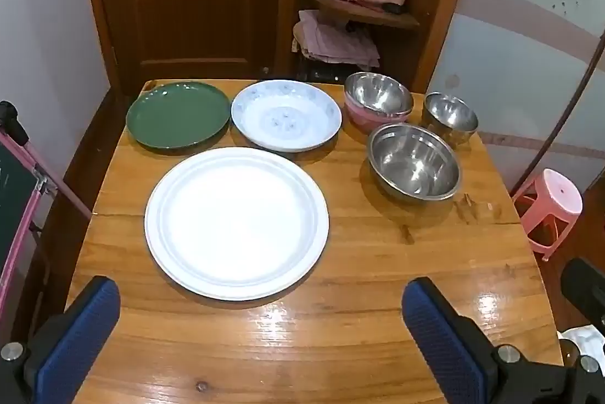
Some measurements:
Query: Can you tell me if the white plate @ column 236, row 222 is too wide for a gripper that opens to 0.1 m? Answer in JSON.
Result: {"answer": true}
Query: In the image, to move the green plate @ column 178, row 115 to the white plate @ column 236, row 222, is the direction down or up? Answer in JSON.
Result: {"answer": "down"}
